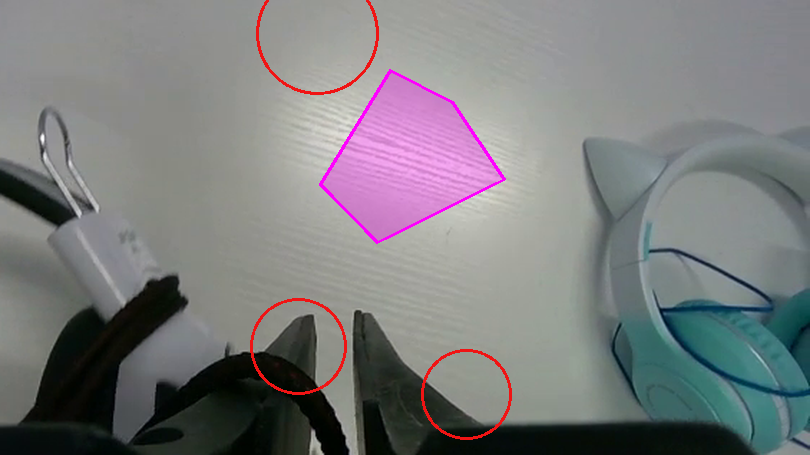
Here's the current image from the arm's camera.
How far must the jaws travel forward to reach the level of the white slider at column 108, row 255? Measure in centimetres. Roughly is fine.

3

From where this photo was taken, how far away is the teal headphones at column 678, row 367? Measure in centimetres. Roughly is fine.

30

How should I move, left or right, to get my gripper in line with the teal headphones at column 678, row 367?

right

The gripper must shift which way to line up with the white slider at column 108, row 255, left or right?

left

